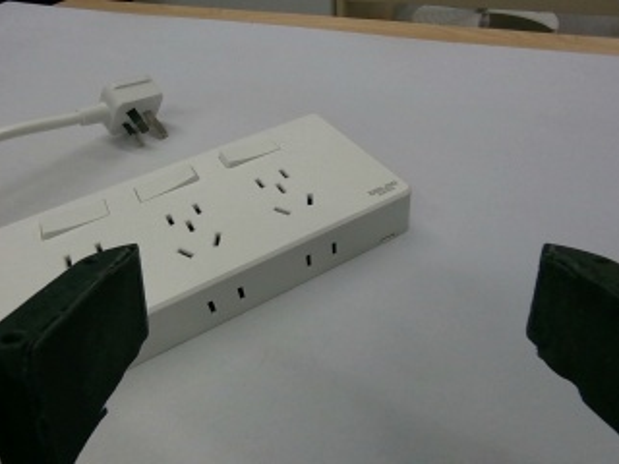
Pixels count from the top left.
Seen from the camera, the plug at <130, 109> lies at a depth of 26 centimeters.
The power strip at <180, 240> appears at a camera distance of 17 centimeters.
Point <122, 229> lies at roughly 18 centimeters from the camera.
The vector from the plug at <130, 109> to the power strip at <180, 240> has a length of 13 centimeters.
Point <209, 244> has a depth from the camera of 17 centimeters.
